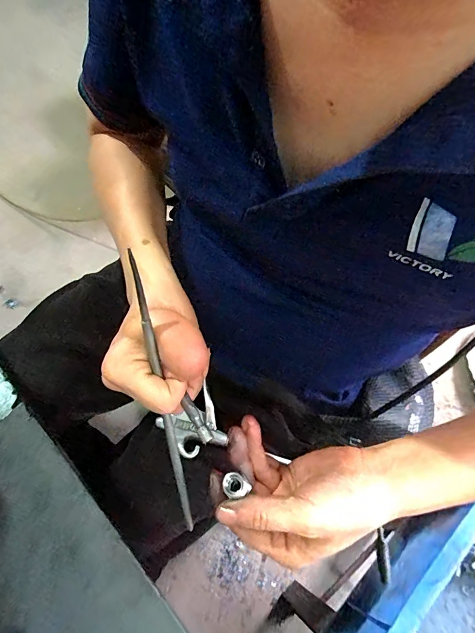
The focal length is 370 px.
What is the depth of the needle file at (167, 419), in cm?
25.6
